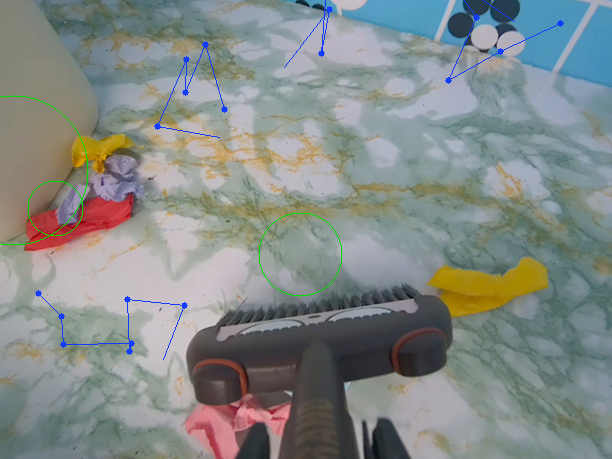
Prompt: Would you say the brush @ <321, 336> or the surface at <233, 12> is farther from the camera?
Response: The surface at <233, 12>

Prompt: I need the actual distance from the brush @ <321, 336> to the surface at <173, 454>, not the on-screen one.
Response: 157 mm

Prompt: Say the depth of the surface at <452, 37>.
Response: 385 mm

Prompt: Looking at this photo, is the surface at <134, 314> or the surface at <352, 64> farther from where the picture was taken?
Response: The surface at <352, 64>

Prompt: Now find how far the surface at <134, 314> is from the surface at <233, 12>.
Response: 334 mm

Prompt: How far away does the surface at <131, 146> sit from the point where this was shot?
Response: 350 mm

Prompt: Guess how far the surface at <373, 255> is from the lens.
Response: 306 mm

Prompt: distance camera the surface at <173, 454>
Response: 264 mm

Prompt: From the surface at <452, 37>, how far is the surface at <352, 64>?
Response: 105 mm

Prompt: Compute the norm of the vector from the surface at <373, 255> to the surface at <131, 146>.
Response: 237 mm

